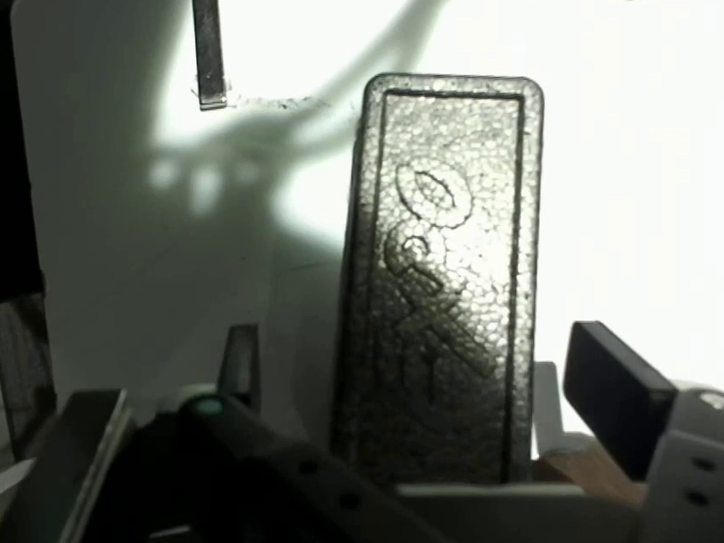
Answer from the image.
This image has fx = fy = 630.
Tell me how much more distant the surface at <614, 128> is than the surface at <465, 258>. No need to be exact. around 4 cm
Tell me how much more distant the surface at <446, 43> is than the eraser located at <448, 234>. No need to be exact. around 4 cm
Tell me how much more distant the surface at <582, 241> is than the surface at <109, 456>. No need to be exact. around 10 cm
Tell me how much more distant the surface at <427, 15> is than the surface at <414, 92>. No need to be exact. around 3 cm
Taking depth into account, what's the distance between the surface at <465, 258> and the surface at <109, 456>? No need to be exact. around 10 cm
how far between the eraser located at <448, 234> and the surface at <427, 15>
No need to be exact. around 9 cm
